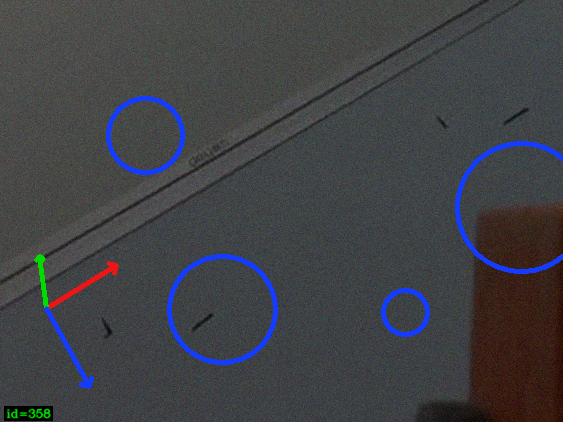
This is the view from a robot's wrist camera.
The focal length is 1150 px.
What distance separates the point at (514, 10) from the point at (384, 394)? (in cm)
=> 21.5cm
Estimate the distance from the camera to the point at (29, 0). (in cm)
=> 56.4cm
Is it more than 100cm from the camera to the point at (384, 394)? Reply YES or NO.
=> NO
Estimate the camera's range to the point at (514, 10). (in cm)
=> 59.7cm
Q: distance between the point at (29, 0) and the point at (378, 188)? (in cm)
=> 19.4cm
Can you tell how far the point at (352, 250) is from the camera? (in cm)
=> 54.3cm
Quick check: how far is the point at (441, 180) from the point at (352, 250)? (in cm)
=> 5.8cm
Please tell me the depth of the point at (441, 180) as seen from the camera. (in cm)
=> 56.1cm
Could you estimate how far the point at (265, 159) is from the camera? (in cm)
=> 55.2cm
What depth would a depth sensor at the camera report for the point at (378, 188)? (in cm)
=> 55.5cm
